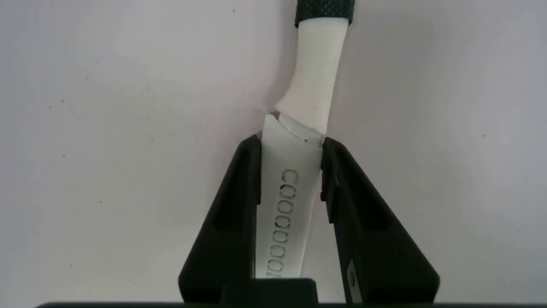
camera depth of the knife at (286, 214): 0.130 meters.
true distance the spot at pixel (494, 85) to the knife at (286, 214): 0.127 meters.
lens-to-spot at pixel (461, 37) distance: 0.136 meters.
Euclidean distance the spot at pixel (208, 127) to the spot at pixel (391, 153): 0.095 meters.
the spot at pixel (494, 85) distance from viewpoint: 0.144 meters.
